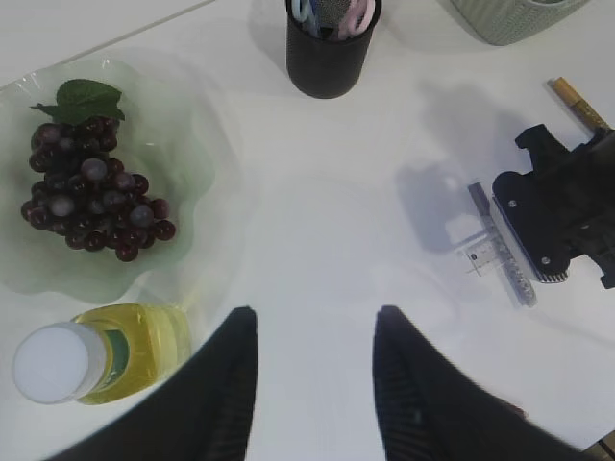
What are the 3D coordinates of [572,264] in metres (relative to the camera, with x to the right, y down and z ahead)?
(0.262, 0.049, 0.473)

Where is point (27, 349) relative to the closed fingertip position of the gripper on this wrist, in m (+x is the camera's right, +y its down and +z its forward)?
(-0.143, 0.036, 0.119)

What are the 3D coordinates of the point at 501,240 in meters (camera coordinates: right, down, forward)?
(0.192, 0.026, 0.472)

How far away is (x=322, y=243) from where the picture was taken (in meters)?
0.467

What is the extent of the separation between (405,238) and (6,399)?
39.4cm

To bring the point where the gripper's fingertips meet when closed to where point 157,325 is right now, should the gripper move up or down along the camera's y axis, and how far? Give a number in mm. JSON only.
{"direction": "down", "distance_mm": 47}

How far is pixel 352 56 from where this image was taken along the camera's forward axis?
1.416 ft

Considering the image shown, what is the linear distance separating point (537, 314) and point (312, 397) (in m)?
0.230

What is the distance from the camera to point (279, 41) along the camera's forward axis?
1.687 feet

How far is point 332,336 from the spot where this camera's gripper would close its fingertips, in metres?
0.337

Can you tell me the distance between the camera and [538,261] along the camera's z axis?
32.1cm

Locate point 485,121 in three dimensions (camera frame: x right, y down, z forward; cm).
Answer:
(18.8, -9.9, 50.4)

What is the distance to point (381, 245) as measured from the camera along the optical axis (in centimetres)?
46.9

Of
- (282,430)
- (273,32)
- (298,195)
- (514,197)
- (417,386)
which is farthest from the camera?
(273,32)

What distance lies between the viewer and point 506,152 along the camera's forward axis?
49.7 cm

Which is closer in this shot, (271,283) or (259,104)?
(271,283)

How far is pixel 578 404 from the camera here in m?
0.444

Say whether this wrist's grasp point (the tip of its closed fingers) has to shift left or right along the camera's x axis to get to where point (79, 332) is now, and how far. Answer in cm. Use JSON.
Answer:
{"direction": "left", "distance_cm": 12.1}

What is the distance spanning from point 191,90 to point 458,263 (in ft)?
1.067

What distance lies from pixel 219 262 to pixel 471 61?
0.345m

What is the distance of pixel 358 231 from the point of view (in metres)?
0.471

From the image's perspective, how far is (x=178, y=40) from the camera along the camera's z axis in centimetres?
50.9

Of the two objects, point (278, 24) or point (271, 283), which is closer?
point (271, 283)

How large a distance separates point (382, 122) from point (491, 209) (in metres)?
0.141

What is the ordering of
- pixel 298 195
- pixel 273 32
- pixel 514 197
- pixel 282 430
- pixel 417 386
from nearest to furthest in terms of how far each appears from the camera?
pixel 417 386 < pixel 514 197 < pixel 282 430 < pixel 298 195 < pixel 273 32

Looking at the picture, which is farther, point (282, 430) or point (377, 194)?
point (377, 194)

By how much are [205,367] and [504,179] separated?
0.304 m
